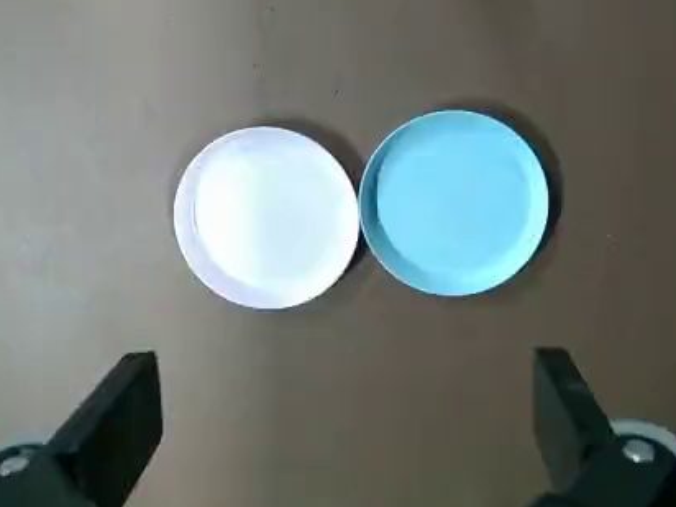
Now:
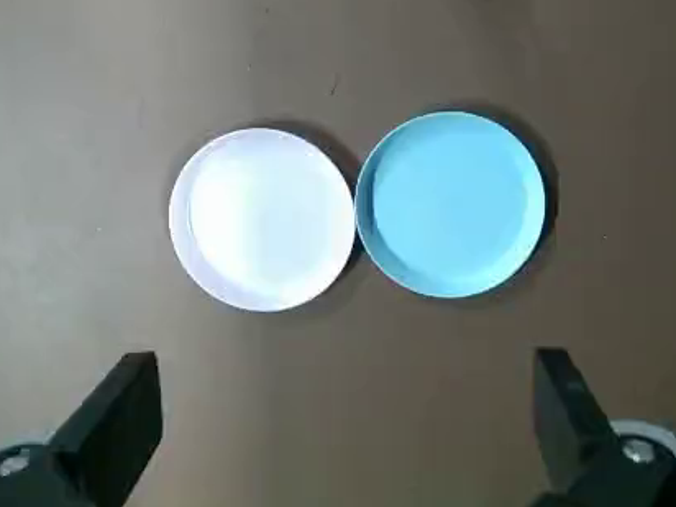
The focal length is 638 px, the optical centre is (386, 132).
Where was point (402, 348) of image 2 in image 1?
[405, 347]
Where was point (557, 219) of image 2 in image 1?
[560, 218]
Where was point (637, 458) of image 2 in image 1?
on the gripper
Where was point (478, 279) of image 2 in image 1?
[480, 278]
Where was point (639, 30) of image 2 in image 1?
[642, 30]
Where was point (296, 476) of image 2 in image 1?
[299, 474]
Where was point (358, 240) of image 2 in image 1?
[362, 239]
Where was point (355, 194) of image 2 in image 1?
[359, 193]
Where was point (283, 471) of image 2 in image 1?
[286, 469]
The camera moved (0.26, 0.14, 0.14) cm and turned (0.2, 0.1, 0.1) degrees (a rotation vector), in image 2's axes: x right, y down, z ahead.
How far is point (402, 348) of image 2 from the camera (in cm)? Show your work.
Match in image 1: (405, 347)
Lens distortion: small
Without the rotation = (405, 347) rotated by (-0.2, -0.1, -0.1) degrees = (404, 349)
Shift in x = 404 - 402 = 2 px, too small to triangulate
Estimated depth ≈ 65.2 cm
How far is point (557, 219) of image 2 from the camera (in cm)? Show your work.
Match in image 1: (560, 218)
Lens distortion: small
Without the rotation = (560, 218) rotated by (-0.2, -0.1, -0.1) degrees = (559, 220)
Shift in x = 559 - 557 = 2 px, too small to triangulate
Estimated depth ≈ 63.0 cm
